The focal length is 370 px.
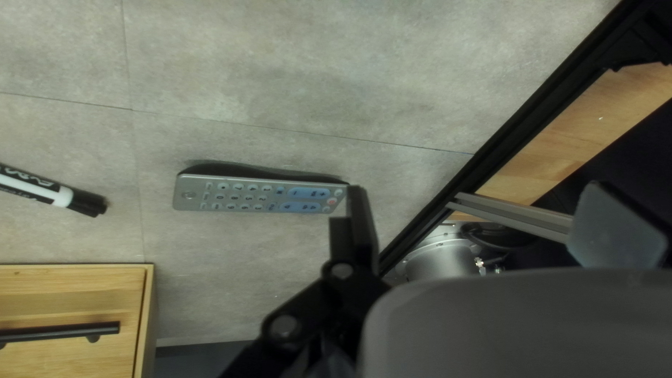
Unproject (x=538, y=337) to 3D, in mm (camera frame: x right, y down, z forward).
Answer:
(39, 27, 71)

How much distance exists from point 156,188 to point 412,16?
0.25 metres

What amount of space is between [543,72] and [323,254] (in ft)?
1.06

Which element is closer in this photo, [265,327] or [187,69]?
[265,327]

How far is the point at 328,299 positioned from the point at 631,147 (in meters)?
0.41

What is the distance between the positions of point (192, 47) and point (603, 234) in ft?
0.76

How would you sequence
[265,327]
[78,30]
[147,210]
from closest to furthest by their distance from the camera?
[265,327]
[78,30]
[147,210]

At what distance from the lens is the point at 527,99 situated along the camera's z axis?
315 millimetres

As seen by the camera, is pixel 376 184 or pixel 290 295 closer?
pixel 376 184

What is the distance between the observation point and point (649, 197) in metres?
0.36

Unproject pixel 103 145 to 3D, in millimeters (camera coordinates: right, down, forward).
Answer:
(-172, -37, 283)

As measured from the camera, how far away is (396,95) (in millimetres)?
288

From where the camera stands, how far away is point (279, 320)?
0.10m

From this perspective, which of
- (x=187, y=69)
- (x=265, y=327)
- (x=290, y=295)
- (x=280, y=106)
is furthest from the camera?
(x=290, y=295)

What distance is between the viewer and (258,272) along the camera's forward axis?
51.8 centimetres

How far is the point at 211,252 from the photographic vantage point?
447mm

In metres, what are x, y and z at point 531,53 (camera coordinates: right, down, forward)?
(0.145, -0.104, 0.276)

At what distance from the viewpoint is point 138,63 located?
23.2 cm

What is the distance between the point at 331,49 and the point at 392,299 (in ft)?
0.66

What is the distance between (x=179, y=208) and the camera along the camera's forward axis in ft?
1.03

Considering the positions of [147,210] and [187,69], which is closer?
[187,69]

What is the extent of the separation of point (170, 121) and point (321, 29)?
0.420 feet

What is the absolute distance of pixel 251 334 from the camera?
76.0cm
